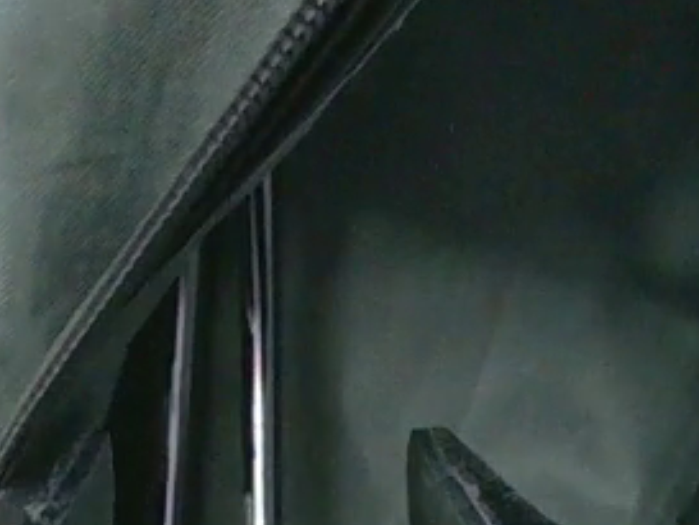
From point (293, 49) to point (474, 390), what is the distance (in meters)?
0.083

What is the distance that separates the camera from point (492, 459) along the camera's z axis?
186 millimetres

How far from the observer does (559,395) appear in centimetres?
17.9

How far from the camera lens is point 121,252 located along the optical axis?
0.130 m

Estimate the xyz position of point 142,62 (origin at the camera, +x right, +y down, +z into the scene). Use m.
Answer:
(-0.025, -0.023, 0.131)

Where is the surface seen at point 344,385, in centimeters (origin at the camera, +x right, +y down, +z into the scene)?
(-0.1, 2.1, 18.6)

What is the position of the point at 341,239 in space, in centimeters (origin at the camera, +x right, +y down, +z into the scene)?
(-0.2, -0.3, 17.8)

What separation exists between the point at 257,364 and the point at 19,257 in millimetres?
49

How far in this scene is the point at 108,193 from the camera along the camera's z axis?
13.2 cm

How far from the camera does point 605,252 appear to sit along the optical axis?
170 mm

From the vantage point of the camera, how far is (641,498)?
17.7 cm

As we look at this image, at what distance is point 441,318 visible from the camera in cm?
18.2

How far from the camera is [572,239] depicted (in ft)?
0.562

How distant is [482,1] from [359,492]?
0.085 metres

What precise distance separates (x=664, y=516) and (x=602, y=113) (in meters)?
0.064

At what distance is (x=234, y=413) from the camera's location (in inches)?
6.90
